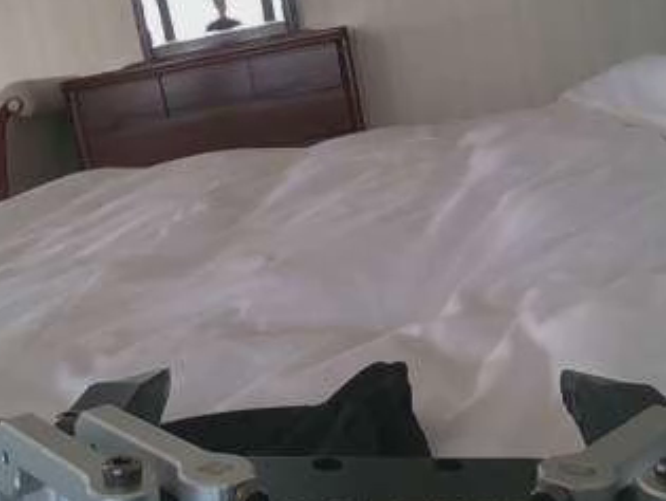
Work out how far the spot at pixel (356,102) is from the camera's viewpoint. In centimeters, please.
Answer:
319.0 cm.
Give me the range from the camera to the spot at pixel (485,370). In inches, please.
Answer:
18.9 in.
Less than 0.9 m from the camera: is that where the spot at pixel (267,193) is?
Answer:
No.
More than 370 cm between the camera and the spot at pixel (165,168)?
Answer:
No.
